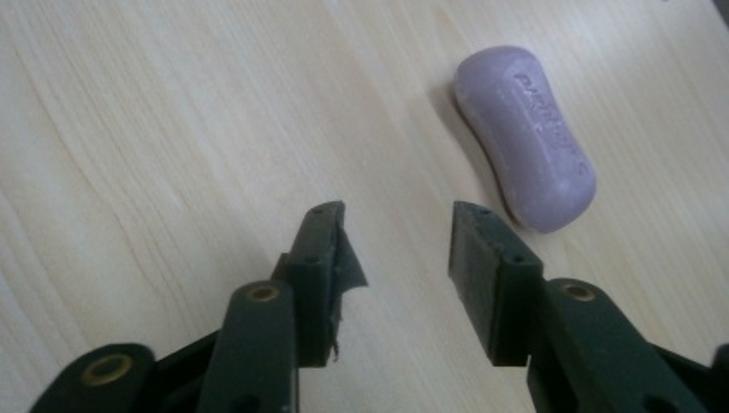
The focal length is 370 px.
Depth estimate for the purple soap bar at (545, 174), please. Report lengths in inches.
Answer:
6.6 inches
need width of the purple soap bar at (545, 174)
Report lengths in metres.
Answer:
0.037 metres
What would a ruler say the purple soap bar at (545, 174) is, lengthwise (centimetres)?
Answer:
8.9 centimetres
